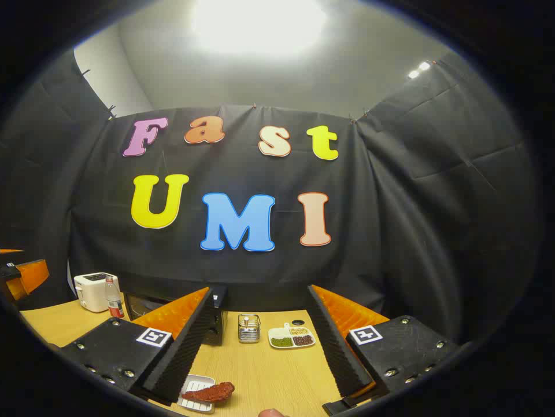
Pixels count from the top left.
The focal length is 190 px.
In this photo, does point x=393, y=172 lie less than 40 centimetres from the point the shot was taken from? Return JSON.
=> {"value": false}
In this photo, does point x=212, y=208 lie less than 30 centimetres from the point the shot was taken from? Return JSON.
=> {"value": false}
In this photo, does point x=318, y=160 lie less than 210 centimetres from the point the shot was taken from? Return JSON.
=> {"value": true}
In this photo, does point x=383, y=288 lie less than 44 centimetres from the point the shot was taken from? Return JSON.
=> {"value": false}
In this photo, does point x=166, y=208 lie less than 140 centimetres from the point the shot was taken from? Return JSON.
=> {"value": true}
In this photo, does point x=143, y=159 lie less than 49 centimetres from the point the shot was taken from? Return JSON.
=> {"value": false}
